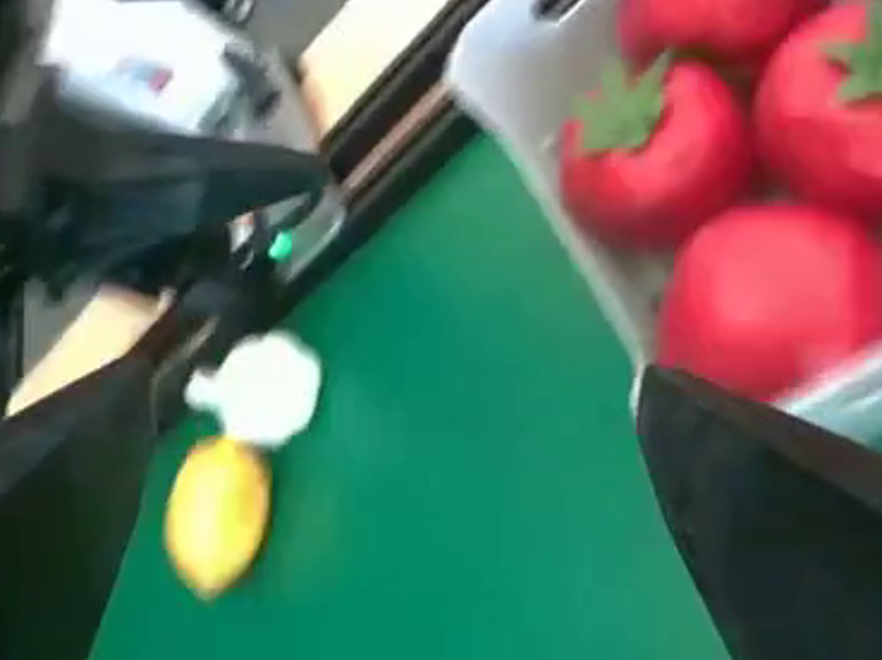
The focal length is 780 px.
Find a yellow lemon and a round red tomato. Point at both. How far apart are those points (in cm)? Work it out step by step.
Yellow lemon: pixel (221, 491), depth ~ 39.9 cm
Round red tomato: pixel (656, 149), depth ~ 25.4 cm
Offset in the image plane ~ 22.6 cm
Depth offset = 39.9 - 25.4 = 14.5 cm
Distance = sqrt(offset in the image plane**2 + depth offset**2) = sqrt(22.6**2 + 14.5**2) = 26.9 cm
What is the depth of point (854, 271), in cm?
20.2
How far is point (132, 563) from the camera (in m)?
0.51
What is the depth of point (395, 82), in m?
0.44
